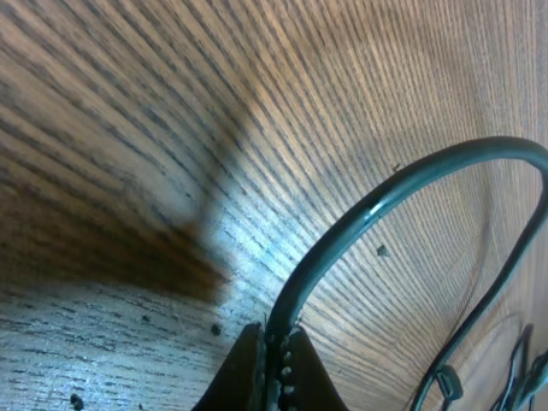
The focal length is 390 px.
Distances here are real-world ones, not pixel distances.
The spot at (326, 93) and the spot at (513, 24) are 3 in apart.
The spot at (246, 188) and the spot at (194, 373) are 2 in apart.
From the viewpoint of this photo, the spot at (513, 24) is 5 in away.
Looking at the spot at (233, 301) and the spot at (331, 389), the one further back is the spot at (233, 301).
Looking through the camera, the spot at (246, 188) is about 3 in away.
The spot at (326, 93) is at a depth of 4 in.
